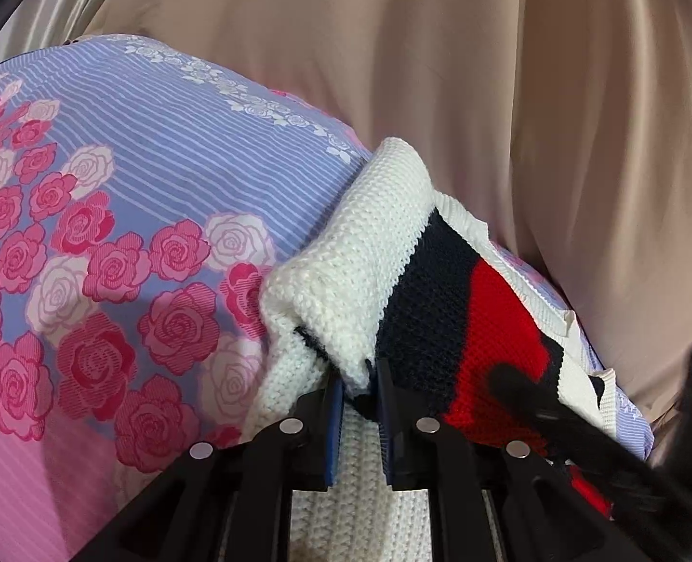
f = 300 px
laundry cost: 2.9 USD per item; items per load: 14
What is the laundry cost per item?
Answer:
2.9 USD
whether point (359, 511) is farther from the viewer than point (590, 319)
Answer:
No
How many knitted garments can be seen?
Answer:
There is one knitted garment.
At what distance from the camera does point (335, 220) appear?
Answer:
About 0.13 m
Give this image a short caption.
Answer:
Gripper handling a knitted garment
between the point at (454, 75) and the flowered bedsheet at (141, 196) which is further from camera
Answer:
The point at (454, 75)
If I'm looking through this camera, how far away is the small knit sweater at (454, 307)?
Answer:
About 0.14 m
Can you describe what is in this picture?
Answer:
A black gripper is at a white, black and red knitted garment lying on blue and pink rose-patterned fabric, with plain beige fabric behind.
